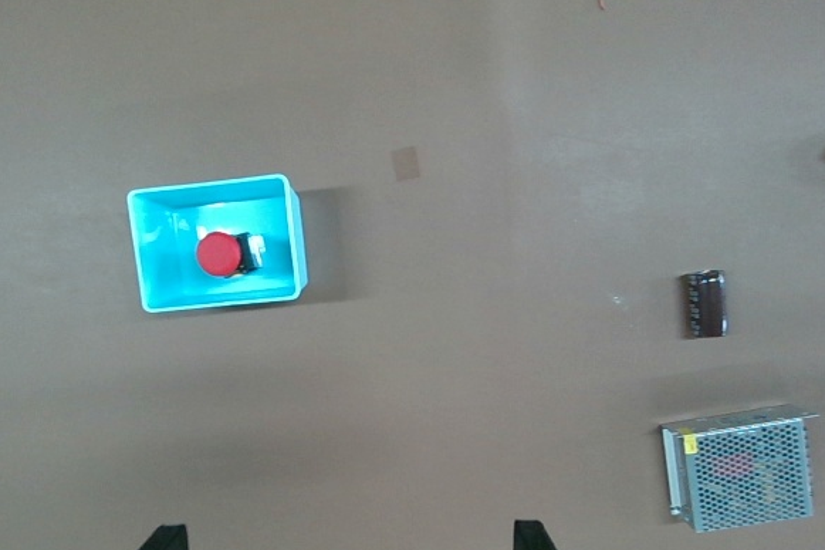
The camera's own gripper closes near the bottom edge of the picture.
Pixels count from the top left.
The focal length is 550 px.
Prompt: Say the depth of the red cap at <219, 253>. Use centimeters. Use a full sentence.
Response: Looking through the camera, the red cap at <219, 253> is about 47.2 cm away.

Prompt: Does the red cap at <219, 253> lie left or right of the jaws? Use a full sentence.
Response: Compared with the jaws, the red cap at <219, 253> is off to the left.

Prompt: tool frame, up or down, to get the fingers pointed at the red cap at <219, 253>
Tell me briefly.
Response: Move the gripper up.

